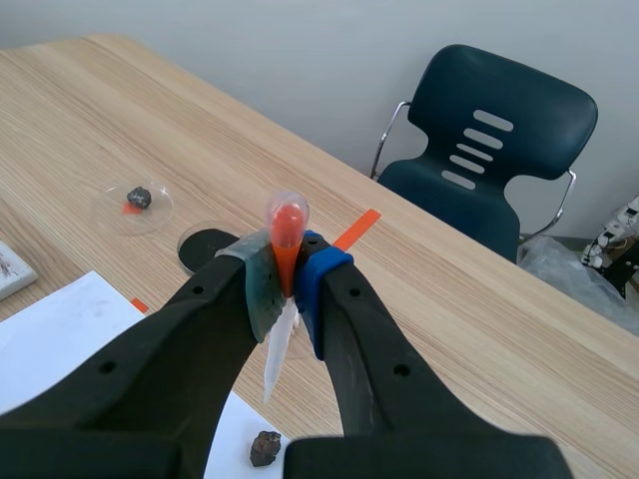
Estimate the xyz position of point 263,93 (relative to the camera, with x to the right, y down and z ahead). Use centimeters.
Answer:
(-18.0, -41.5, 112.0)

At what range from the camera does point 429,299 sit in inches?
18.92

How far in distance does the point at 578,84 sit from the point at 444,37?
44.8 cm

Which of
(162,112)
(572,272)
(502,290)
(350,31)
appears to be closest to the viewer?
(502,290)

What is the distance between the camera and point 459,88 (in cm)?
100.0

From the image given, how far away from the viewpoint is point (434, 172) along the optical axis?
122.0cm

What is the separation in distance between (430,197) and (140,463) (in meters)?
1.15

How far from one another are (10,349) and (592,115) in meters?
1.13

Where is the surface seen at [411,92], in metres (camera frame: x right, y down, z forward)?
(0.250, -0.421, 1.128)

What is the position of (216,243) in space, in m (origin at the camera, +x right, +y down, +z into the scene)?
(-0.131, 0.008, 0.467)

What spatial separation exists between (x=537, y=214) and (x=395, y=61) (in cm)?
98.6

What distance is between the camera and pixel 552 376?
17.39 inches

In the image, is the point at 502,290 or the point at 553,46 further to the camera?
the point at 553,46

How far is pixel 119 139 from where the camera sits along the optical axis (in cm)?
56.0

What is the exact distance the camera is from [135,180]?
512 millimetres

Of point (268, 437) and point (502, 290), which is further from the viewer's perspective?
point (502, 290)

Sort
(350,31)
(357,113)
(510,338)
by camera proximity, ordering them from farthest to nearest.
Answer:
(357,113) → (350,31) → (510,338)

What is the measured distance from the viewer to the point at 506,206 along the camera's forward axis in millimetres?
1185

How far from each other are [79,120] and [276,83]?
0.63 metres

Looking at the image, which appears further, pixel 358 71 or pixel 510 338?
pixel 358 71

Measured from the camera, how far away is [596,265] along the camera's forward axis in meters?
1.60

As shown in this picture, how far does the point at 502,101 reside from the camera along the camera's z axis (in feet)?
3.23

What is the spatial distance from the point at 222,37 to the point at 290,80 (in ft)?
0.68
